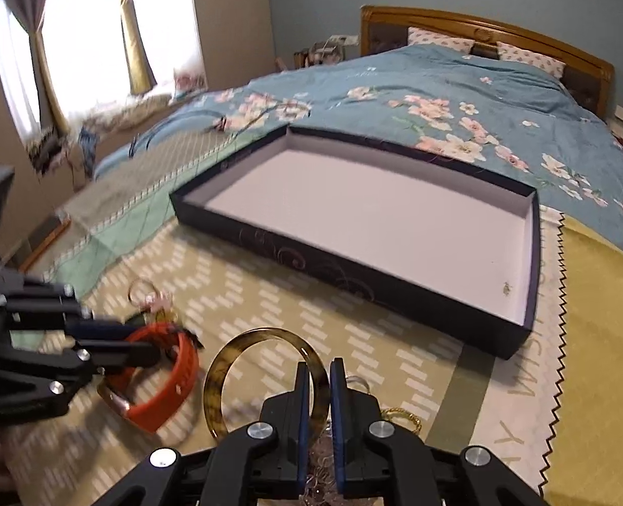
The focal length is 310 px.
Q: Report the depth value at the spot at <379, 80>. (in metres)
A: Approx. 0.910 metres.
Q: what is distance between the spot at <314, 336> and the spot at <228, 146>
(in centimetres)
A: Approx. 33.6 centimetres.
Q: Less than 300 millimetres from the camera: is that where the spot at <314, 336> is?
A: Yep.
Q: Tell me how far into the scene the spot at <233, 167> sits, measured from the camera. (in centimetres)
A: Approx. 32.3 centimetres.
